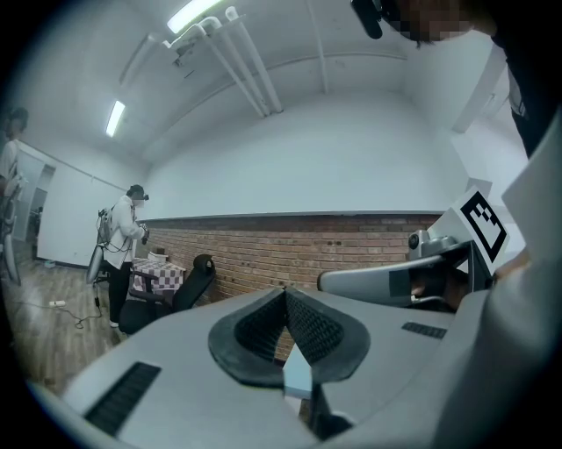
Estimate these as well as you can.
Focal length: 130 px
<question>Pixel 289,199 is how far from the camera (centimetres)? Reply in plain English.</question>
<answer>Pixel 289,199 is at a depth of 106.5 cm.</answer>
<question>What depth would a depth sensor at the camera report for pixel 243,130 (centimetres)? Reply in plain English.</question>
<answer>From the look of it, pixel 243,130 is 149.9 cm from the camera.</answer>
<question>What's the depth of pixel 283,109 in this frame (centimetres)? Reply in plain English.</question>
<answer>From the viewpoint of this photo, pixel 283,109 is 138.4 cm away.</answer>
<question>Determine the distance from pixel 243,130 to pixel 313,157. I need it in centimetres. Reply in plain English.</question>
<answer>Between pixel 243,130 and pixel 313,157, the distance is 108.8 cm.</answer>
